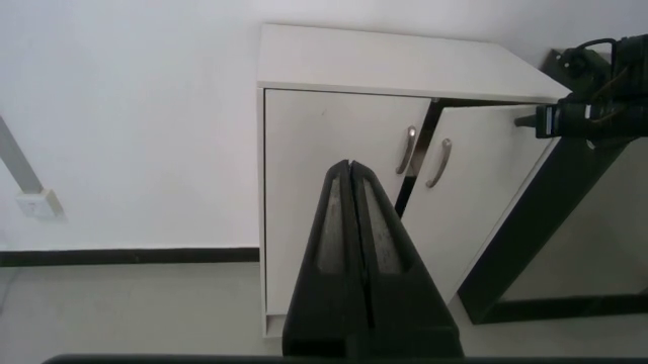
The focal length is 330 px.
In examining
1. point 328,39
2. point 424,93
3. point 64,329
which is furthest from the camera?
point 64,329

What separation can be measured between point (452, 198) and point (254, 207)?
0.58 m

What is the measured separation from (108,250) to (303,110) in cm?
91.9

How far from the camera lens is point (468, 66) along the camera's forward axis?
609mm

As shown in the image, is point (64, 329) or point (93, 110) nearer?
point (93, 110)

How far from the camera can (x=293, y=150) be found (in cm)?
52.2

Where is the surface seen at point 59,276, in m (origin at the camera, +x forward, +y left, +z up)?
(1.042, 0.836, -0.288)

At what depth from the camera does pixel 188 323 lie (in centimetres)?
99.2

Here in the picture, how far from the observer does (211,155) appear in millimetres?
871

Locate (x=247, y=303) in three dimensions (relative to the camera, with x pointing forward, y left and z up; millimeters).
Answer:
(1052, 240, -376)

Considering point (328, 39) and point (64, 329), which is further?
point (64, 329)

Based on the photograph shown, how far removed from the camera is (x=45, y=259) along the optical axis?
3.415 feet

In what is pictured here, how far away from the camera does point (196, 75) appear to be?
737 mm

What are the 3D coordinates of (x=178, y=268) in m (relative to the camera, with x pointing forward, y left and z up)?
(1.105, 0.483, -0.277)

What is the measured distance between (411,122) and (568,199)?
0.49 m

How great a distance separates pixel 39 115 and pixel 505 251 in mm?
1233

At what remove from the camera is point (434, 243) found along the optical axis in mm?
761

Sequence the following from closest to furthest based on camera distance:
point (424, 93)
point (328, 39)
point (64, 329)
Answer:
point (424, 93) → point (328, 39) → point (64, 329)

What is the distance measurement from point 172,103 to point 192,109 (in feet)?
0.15

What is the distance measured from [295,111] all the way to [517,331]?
3.665ft

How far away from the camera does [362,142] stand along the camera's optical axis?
0.54m

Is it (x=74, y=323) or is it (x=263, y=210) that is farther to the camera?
(x=74, y=323)

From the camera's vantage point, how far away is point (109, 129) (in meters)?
0.79
